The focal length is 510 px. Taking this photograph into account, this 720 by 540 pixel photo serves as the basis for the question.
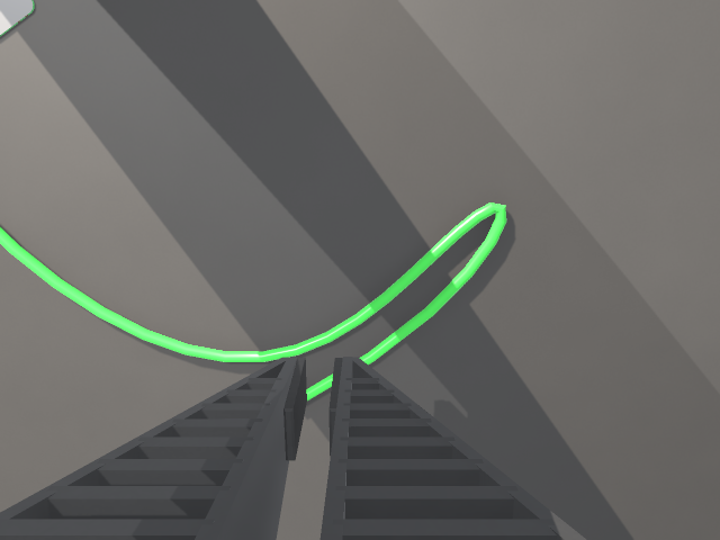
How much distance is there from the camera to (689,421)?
0.681ft

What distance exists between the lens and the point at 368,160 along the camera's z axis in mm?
182

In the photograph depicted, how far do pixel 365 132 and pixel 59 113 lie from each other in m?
0.108

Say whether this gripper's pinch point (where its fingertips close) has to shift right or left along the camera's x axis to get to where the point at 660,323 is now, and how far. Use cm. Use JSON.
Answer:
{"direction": "right", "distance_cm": 12.6}

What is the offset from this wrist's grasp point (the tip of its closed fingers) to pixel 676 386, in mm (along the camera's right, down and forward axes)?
(136, 19, 77)

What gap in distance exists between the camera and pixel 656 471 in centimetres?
21.5

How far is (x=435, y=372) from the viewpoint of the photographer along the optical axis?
0.204m

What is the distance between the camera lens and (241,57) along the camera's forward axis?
6.82 inches

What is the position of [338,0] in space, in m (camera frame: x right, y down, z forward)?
(-0.007, -0.089, 0.168)

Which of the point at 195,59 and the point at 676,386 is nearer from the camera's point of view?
the point at 195,59

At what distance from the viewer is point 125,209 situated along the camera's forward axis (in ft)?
0.620

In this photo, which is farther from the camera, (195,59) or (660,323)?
(660,323)

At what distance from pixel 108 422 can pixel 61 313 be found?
50mm

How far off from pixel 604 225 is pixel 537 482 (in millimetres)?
112

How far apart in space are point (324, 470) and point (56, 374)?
11.8 cm

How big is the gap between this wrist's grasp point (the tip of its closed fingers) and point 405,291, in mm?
76

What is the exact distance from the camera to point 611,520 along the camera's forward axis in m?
0.222

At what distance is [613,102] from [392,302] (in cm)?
10.4

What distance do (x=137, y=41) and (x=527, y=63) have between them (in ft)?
0.433

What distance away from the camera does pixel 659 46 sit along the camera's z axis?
16.9cm

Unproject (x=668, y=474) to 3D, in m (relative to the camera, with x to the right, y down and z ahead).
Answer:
(0.130, 0.086, 0.215)

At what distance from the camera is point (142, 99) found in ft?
0.583

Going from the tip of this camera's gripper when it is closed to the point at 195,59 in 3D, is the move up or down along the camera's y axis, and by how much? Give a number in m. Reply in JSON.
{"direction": "up", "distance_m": 0.099}

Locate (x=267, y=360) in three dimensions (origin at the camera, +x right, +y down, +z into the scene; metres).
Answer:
(-0.037, 0.036, 0.200)
